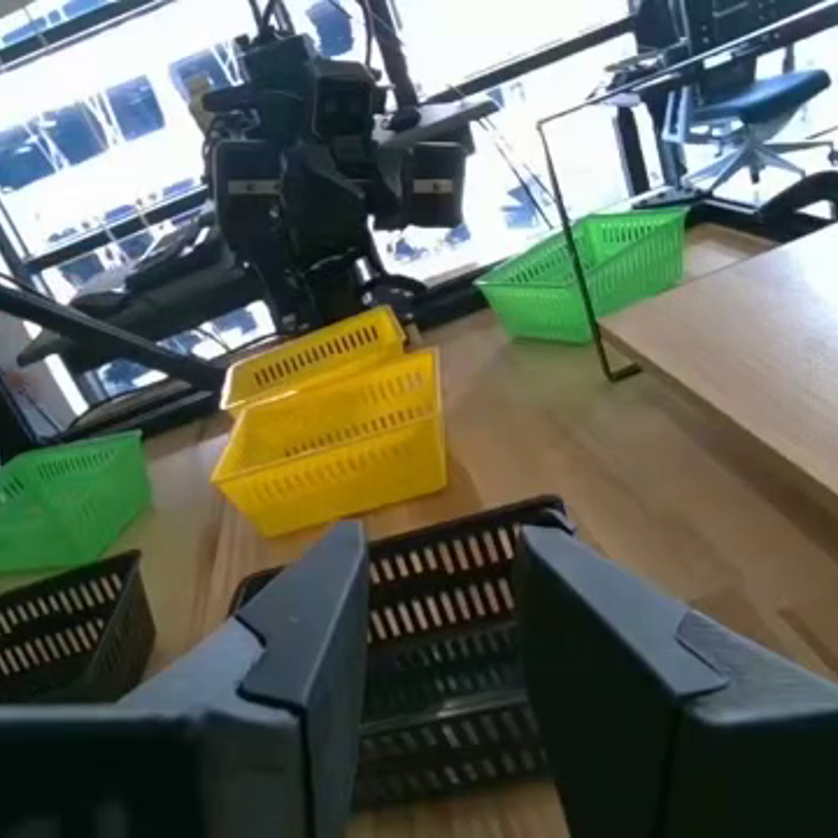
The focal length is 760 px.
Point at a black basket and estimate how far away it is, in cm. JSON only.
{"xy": [448, 736], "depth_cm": 27.0}
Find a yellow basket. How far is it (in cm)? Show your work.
Pixel: (336, 452)
Edges: (215, 481), (441, 417)
Size in the image = sqrt((441 - 215)^2 + (481 - 417)^2) = 235 px
Real size: about 14.4 cm
Depth = focal length * real size / size in the image = 760 * 14.4 / 235 = 46.6 cm
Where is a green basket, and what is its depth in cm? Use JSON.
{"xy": [40, 520], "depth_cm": 54.8}
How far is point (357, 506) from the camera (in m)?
0.479
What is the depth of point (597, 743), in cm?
7.6
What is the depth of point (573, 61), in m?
3.371
